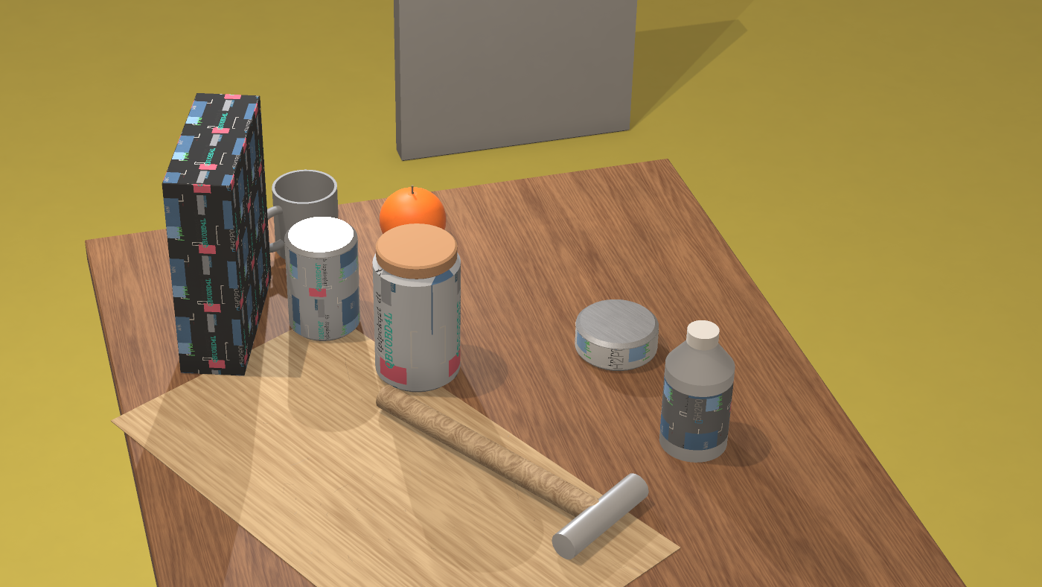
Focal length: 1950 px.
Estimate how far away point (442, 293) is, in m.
1.877
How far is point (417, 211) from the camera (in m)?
2.107
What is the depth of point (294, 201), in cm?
215.5
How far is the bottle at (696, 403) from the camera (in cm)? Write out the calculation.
True span: about 14.1 cm
Opposite edges: (691, 461), (704, 320)
Span in pixels = sqrt((704 - 691)^2 + (461 - 320)^2) = 142 px
Depth = focal length * true span / span in pixels = 1950 * 14.1 / 142 = 193.6 cm
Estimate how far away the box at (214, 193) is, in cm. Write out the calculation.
True span: about 28.3 cm
Opposite edges: (208, 93), (225, 374)
Span in pixels = sqrt((225 - 208)^2 + (374 - 93)^2) = 282 px
Depth = focal length * true span / span in pixels = 1950 * 28.3 / 282 = 195.7 cm
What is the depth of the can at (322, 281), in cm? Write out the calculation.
True span: about 12.7 cm
Opposite edges: (320, 216), (324, 340)
Span in pixels = sqrt((324 - 320)^2 + (340 - 216)^2) = 124 px
Depth = focal length * true span / span in pixels = 1950 * 12.7 / 124 = 199.7 cm
